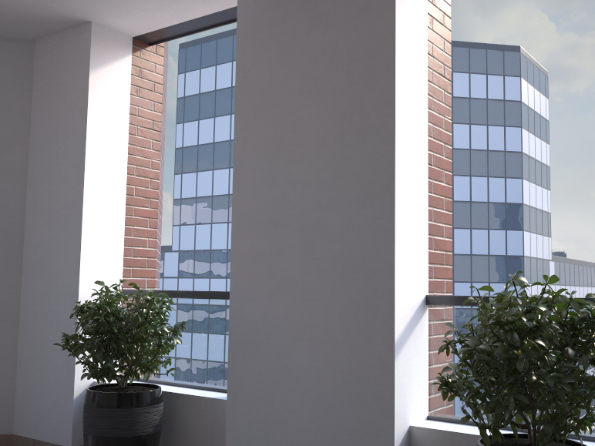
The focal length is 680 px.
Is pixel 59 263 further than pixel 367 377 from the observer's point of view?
Yes

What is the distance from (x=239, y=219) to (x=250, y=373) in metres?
0.82

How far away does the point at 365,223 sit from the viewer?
323cm

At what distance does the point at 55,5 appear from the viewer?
14.4 ft

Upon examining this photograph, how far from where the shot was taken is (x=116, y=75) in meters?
4.78

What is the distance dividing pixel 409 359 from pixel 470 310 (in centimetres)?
37

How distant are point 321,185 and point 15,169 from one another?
2.61 m

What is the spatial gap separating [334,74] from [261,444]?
6.25 ft

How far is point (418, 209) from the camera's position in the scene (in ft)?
11.0

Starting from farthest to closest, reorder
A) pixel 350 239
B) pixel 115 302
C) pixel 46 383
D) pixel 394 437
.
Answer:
1. pixel 46 383
2. pixel 115 302
3. pixel 350 239
4. pixel 394 437

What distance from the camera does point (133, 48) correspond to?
4916 mm

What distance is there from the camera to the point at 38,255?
4745mm

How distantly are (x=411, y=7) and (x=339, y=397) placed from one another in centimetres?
193

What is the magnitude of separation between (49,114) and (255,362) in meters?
2.48

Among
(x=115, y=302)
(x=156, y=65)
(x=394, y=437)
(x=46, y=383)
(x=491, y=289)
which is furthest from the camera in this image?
(x=156, y=65)

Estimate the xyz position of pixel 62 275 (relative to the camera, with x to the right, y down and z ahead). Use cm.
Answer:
(-157, 35, 457)

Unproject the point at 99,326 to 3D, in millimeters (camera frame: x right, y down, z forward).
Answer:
(-1110, 578, 3844)

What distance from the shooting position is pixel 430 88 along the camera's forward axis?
352 cm

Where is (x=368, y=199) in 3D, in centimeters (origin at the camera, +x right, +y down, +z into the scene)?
(33, -11, 323)

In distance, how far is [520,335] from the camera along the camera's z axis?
2.34 metres

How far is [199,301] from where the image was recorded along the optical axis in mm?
4291

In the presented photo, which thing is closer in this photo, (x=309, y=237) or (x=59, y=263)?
(x=309, y=237)
